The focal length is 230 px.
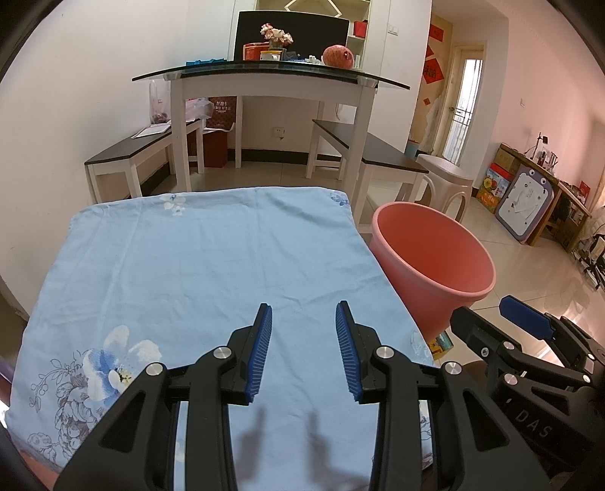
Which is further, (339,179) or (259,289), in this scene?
(339,179)

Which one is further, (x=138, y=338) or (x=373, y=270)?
(x=373, y=270)

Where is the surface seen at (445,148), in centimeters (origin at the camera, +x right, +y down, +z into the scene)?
(206.9, -145.1, 268.4)

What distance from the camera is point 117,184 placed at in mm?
924

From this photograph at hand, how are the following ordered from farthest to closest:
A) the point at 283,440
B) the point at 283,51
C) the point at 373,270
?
1. the point at 283,51
2. the point at 373,270
3. the point at 283,440

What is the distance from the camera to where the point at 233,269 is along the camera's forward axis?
0.271 m

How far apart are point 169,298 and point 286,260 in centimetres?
15.1

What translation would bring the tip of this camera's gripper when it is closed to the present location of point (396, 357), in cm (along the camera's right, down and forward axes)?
(3.4, 0.4, -5.8)

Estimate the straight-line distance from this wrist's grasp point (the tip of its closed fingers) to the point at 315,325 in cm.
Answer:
10.3

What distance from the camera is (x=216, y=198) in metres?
0.368

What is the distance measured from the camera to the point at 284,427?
143 millimetres

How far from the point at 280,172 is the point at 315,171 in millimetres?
286

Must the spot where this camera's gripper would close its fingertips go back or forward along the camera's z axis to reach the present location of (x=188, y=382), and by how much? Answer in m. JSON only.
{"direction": "back", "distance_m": 0.066}

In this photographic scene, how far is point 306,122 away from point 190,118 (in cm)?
91.6

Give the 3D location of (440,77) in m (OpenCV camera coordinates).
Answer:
(1.934, -2.416, 2.162)

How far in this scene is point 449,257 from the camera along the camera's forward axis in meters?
0.384

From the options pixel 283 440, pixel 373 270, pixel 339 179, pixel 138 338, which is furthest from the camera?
pixel 339 179

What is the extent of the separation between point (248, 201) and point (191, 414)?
0.359m

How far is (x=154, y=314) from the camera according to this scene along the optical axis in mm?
204

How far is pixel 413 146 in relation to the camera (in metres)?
2.775

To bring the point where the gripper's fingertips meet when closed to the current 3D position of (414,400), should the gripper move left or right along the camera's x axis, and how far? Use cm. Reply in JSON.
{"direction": "right", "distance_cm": 3.3}

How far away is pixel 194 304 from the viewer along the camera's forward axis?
0.225 m

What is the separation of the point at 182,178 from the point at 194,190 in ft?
2.467

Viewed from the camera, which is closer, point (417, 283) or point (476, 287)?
point (417, 283)

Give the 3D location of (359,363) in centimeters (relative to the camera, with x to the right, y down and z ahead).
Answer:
(2.0, 4.1, 7.4)

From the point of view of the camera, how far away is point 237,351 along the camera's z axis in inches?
3.17

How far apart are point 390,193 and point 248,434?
1.812m
